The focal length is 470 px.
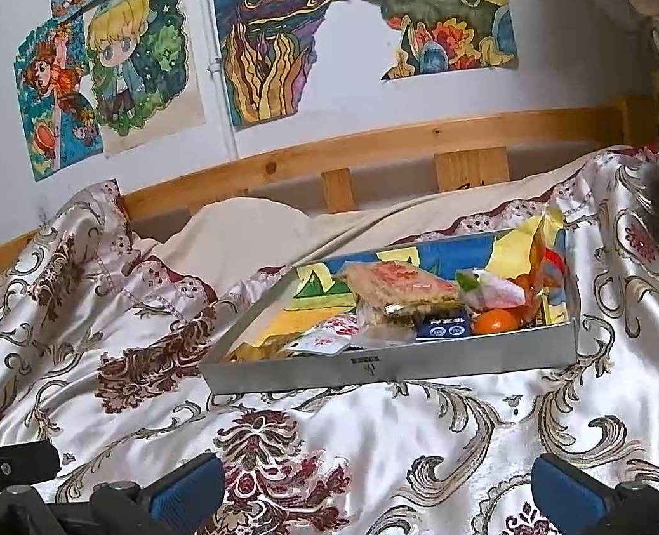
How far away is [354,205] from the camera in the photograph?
2.629ft

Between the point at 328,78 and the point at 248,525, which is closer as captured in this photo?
the point at 248,525

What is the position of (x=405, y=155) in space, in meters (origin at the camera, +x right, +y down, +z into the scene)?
(0.120, -0.184, 0.756)

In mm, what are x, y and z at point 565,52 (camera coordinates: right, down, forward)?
(391, -393, 695)

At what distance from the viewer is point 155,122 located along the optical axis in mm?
897

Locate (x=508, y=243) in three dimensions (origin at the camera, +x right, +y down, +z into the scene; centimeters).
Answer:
(20.8, -3.2, 53.0)

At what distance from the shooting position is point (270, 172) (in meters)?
0.815

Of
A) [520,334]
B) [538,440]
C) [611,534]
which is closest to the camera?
[611,534]

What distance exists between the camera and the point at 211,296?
2.269 ft

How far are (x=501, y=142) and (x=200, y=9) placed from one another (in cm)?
61.6

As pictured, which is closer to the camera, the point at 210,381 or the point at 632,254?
the point at 632,254

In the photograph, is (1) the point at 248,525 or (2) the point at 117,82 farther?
(2) the point at 117,82

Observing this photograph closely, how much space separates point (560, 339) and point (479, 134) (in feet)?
1.611

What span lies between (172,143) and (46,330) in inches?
18.61

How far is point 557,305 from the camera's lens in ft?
1.226

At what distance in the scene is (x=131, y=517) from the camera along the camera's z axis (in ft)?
0.233

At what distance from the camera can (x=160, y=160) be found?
3.015ft

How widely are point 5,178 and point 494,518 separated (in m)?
1.308

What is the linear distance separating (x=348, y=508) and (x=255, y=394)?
0.195 meters

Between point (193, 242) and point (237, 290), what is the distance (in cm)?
17.7

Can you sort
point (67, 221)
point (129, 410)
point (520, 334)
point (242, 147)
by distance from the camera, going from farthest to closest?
point (242, 147), point (67, 221), point (129, 410), point (520, 334)

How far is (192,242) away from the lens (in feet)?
2.491

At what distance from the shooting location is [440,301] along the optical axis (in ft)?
1.245
